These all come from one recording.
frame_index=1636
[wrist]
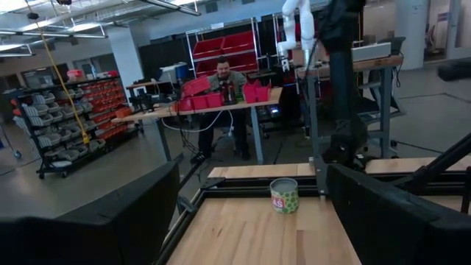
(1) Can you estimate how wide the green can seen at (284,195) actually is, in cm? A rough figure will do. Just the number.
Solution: 6
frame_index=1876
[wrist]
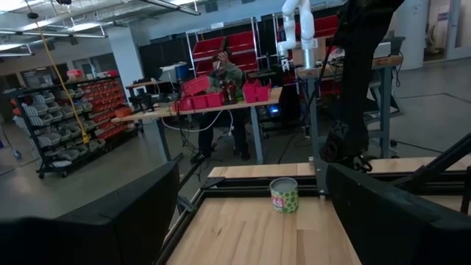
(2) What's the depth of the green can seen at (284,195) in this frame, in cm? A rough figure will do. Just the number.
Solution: 53
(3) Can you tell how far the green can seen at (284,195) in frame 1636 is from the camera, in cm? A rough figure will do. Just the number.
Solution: 53
